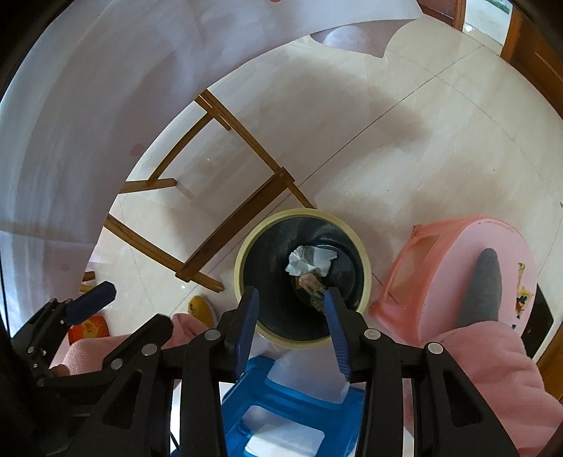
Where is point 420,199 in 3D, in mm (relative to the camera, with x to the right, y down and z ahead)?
(379, -124, 544)

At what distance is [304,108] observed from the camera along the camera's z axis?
70.2 centimetres

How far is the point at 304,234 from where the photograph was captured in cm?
50.1

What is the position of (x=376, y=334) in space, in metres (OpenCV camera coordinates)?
(0.034, 0.036, 0.075)

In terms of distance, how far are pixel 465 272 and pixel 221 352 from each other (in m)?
0.315

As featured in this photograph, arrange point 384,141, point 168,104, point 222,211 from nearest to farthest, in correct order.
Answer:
point 168,104 < point 384,141 < point 222,211

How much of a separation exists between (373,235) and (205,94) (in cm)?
55.3

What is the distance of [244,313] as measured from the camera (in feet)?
0.305

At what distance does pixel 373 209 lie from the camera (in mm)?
585

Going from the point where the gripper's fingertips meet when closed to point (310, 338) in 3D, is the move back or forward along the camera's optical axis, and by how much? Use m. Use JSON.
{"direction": "forward", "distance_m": 0.220}

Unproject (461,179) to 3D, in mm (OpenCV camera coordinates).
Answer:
(537, -197, 504)

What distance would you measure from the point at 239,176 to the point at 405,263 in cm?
62.8

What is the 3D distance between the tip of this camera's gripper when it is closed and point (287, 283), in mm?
463

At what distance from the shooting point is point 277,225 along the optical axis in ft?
1.351

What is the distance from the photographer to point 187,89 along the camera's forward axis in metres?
0.113

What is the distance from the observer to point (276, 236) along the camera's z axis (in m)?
0.452

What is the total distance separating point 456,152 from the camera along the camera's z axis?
0.514m

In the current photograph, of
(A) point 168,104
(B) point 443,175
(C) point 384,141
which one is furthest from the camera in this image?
(C) point 384,141

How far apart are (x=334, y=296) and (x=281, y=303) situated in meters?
0.416

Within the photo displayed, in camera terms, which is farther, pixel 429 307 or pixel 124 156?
pixel 429 307

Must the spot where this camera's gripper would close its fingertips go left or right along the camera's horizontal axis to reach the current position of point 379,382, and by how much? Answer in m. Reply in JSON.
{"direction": "right", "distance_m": 0.026}

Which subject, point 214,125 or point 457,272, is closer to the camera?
point 457,272

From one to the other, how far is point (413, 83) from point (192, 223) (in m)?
1.065

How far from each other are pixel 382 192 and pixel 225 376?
62.5 centimetres

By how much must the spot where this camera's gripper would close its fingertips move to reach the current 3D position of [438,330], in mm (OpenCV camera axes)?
(204, 87, 100)

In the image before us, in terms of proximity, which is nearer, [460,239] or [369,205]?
[460,239]

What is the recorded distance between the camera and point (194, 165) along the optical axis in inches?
32.89
